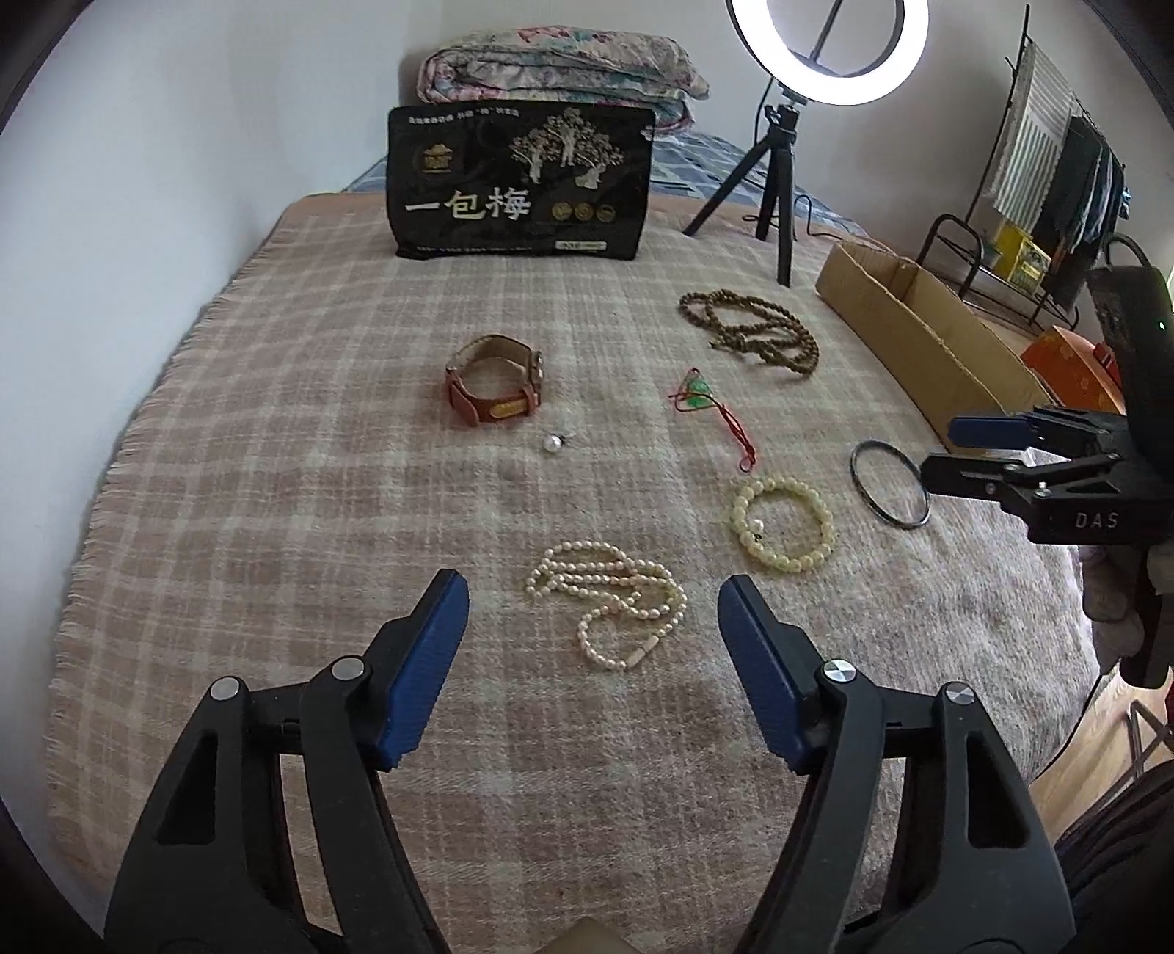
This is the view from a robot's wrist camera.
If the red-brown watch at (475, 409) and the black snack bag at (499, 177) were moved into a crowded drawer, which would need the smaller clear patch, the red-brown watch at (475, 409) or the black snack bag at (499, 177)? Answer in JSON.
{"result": "the red-brown watch"}
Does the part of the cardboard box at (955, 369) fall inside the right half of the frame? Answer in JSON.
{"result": "yes"}
